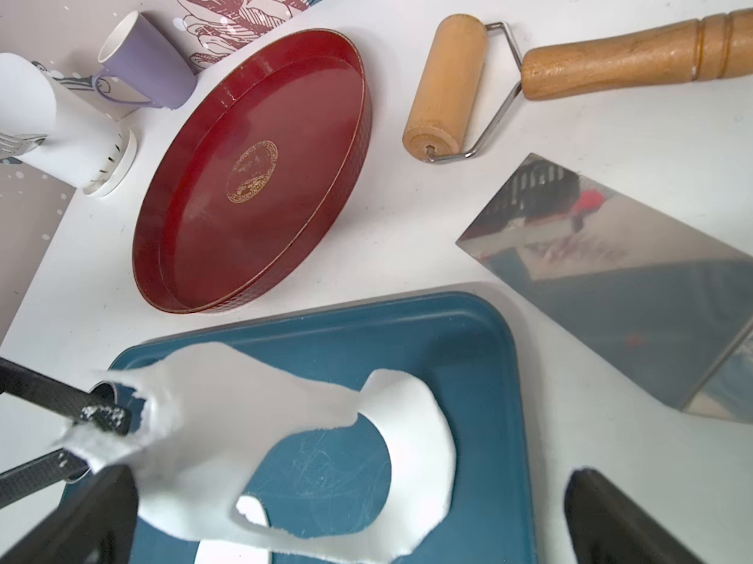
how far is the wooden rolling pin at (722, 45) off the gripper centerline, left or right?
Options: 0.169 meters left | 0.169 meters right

0.169 meters right

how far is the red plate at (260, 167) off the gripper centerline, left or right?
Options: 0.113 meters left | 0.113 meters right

0.113 meters left

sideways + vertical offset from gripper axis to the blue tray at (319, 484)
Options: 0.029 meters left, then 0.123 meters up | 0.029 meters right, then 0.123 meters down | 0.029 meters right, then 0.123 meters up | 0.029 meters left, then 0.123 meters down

0.029 meters left, then 0.123 meters down

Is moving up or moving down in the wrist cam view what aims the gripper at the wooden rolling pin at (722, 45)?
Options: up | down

up

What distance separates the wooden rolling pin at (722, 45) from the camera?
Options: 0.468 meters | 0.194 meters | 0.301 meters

0.194 meters

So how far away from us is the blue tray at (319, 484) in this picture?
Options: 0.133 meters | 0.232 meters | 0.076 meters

0.232 meters

